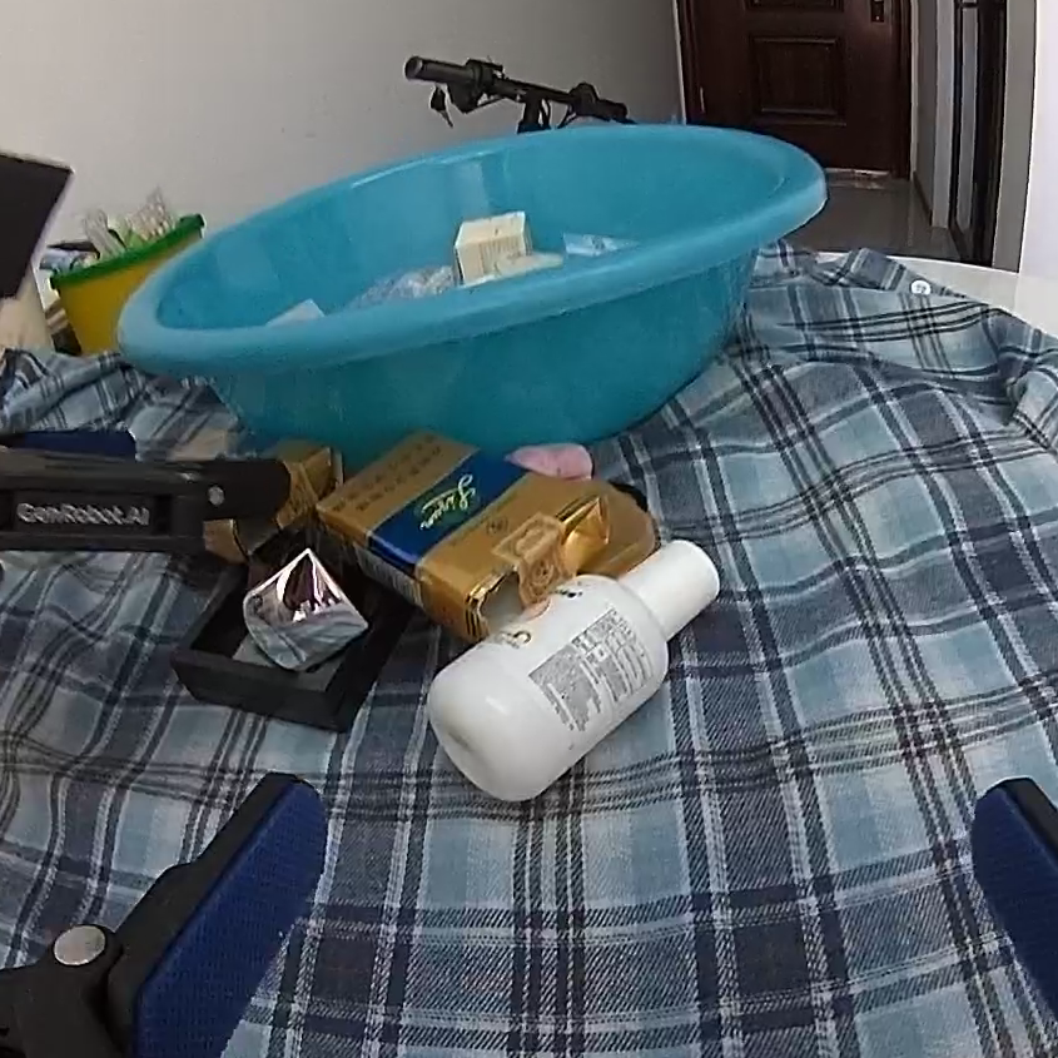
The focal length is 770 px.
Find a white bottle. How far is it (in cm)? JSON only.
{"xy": [531, 696], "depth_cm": 17.8}
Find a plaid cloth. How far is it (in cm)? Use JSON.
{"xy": [691, 1047], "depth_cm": 13.9}
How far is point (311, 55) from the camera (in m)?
1.060
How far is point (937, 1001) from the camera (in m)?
0.139
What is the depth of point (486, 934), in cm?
16.6
